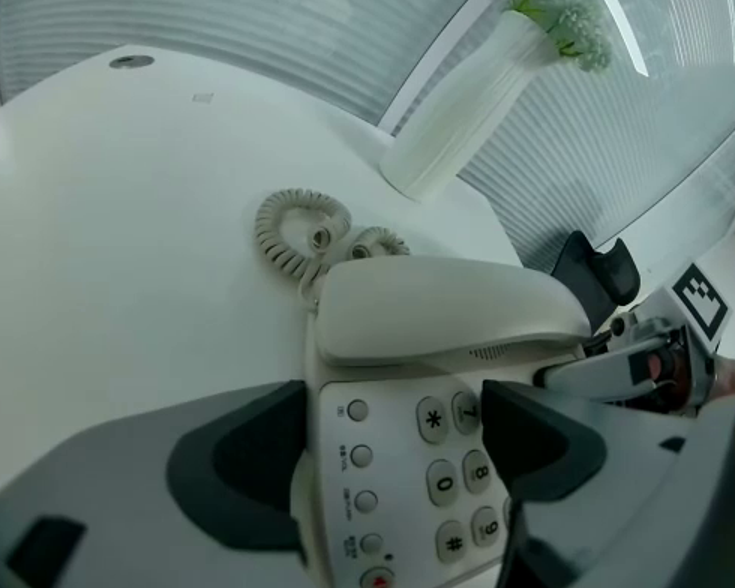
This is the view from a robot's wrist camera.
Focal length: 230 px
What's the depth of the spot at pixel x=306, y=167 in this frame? 0.200 m.
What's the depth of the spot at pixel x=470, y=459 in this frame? 0.073 m.
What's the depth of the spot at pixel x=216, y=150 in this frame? 0.157 m.
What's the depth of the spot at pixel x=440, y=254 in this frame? 0.238 m.
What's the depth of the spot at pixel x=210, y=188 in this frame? 0.142 m.
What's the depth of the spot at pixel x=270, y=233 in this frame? 0.141 m.
